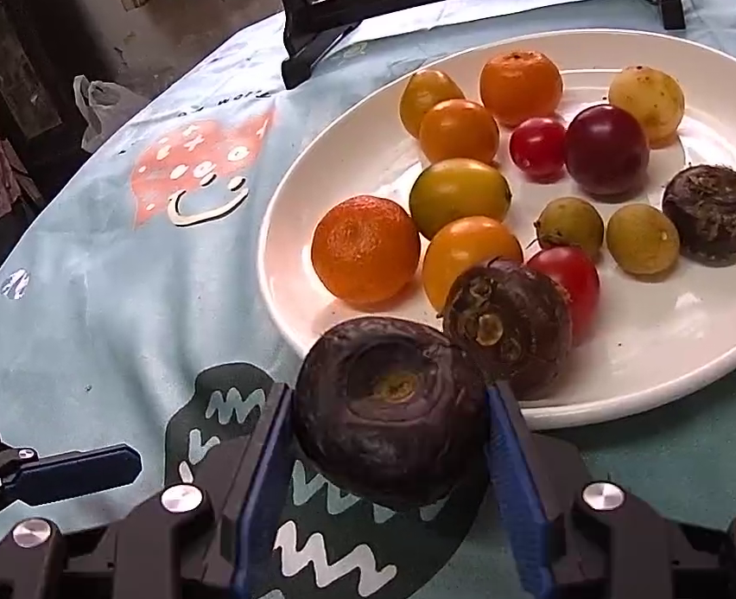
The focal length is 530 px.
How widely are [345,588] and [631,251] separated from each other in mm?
151

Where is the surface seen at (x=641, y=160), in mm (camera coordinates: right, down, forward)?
(114, -57, 195)

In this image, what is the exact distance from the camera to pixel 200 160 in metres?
0.416

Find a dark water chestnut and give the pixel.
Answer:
[389,420]

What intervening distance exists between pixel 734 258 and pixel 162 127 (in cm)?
50.7

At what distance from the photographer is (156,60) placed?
1400 mm

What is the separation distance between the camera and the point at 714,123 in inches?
8.31

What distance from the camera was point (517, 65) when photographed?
25.1 centimetres

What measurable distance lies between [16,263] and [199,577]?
0.494 meters

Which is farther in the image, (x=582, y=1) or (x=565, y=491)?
(x=582, y=1)

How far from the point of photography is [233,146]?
41.0 cm

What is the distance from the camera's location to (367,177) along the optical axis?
288 millimetres

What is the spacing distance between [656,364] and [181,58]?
5.079 feet

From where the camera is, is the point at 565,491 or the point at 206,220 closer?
the point at 565,491

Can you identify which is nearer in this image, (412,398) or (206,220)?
(412,398)

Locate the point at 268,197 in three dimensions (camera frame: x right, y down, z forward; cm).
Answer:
(-6.4, -6.5, 33.2)

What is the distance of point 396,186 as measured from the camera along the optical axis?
0.279 m

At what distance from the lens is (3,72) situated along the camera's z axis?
1369 mm
